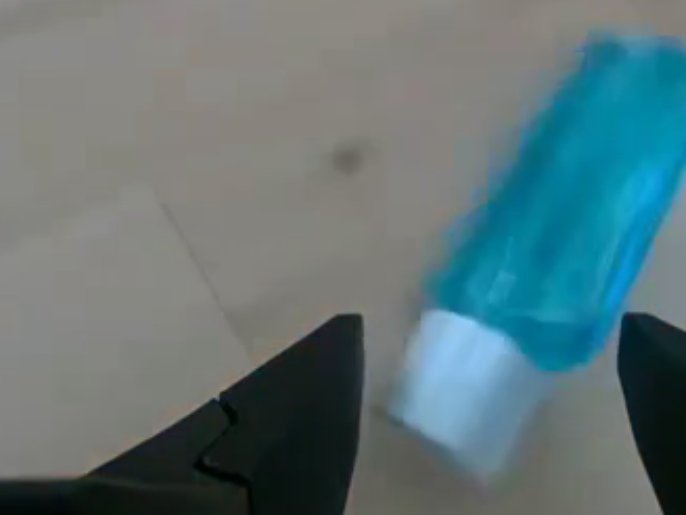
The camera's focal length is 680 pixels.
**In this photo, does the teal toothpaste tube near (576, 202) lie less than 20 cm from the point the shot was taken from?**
Yes

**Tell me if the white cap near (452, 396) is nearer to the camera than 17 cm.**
Yes

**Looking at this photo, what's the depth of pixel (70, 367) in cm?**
11.9 cm

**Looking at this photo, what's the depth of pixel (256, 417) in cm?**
7.3 cm

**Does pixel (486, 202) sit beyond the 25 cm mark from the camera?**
No

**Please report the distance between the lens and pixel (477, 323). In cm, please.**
11.4 cm

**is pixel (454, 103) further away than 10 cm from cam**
Yes

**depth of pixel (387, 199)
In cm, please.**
13.4 cm

